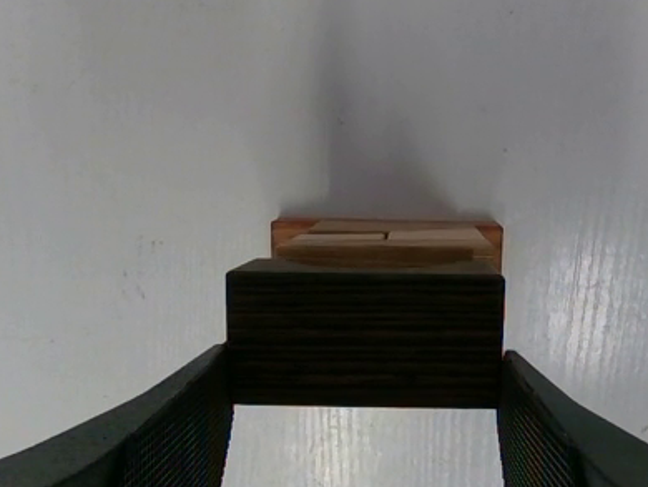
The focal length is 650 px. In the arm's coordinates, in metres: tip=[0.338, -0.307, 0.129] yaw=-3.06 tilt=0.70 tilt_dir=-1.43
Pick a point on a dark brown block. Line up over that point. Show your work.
Dark brown block: at (364, 334)
Going straight down, the gripper lands at: (365, 362)
Gap right in the picture ≈ 0.001 m
Gap up in the picture ≈ 0.010 m
Picture right, in the arm's axes = (cos(yaw), sin(yaw)) = (cos(-3.06), sin(-3.06)) = (-0.997, -0.082)
Picture up, in the arm's axes = (-sin(yaw), cos(yaw)) = (0.082, -0.997)
Move = gap right · picture right + gap up · picture up = 0.001 · (-0.997, -0.082) + 0.010 · (0.082, -0.997) = (0.000, -0.010) m
Target = tip + move = (0.338, -0.307) + (0.000, -0.010) = (0.338, -0.317) m
Length of the move = √(0.000² + (-0.010)²) = 0.010 m
Already lined up (within 0.02 m)? 0.010 < 0.02, so yes
